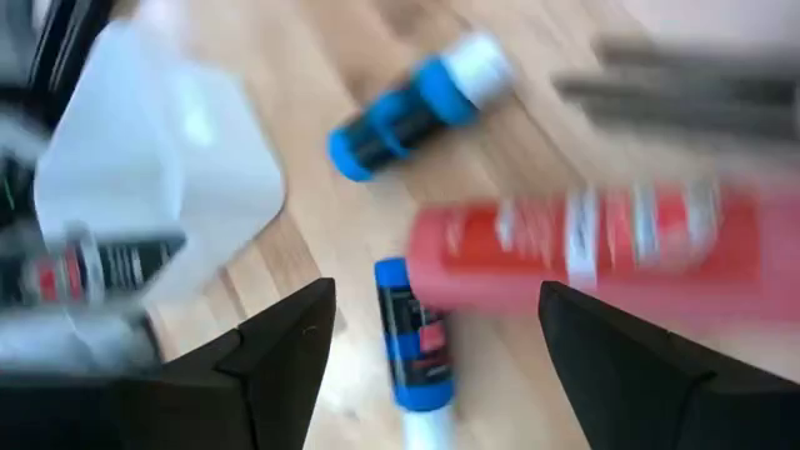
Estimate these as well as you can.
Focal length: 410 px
### How should the jaws travel relative to themselves to get to the red bottle @ 588,250? Tell me briefly.
It needs 5.2 cm to the right, 0.1 cm up and 2.9 cm forward.

